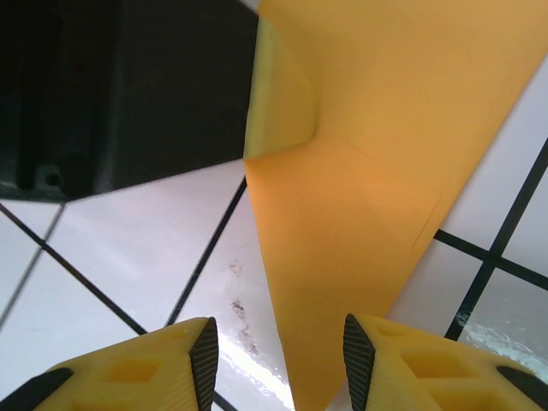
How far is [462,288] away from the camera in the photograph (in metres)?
0.116

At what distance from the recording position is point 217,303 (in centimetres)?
14.8

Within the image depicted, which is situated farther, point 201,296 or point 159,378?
point 201,296

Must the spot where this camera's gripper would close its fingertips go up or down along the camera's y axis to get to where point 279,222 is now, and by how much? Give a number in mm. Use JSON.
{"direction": "up", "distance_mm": 29}

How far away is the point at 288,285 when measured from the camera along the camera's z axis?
0.451 feet

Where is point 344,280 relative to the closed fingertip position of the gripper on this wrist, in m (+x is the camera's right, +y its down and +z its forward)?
(0.025, -0.007, 0.037)

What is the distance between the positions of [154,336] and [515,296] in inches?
4.42

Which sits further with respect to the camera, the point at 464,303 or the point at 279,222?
the point at 279,222

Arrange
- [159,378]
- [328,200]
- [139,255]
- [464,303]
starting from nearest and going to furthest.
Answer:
1. [159,378]
2. [464,303]
3. [328,200]
4. [139,255]

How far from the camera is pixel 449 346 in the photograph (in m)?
0.070

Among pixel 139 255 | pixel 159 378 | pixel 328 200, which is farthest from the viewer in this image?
pixel 139 255

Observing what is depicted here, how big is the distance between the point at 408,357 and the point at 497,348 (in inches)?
2.48

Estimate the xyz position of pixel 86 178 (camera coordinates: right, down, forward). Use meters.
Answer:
(-0.042, -0.007, 0.076)

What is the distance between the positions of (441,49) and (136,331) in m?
0.182

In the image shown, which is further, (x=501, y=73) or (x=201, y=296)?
(x=201, y=296)

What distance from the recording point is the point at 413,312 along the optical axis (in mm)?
120

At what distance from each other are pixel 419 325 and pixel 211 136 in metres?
0.097

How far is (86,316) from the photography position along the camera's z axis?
0.173 meters

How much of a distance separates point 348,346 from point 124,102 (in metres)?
0.084

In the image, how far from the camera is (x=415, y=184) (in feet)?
0.420

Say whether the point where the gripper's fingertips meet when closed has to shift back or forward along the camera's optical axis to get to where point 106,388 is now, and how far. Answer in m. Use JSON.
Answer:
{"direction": "back", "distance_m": 0.034}

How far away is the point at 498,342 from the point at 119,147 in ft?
0.416

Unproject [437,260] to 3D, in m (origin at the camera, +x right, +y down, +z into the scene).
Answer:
(0.059, 0.018, 0.121)

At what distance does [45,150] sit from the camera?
7.1 centimetres

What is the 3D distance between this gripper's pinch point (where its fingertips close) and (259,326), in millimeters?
49

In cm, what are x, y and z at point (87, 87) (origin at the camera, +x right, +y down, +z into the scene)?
(-4.0, -2.6, 7.2)

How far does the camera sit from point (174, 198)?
0.551 ft
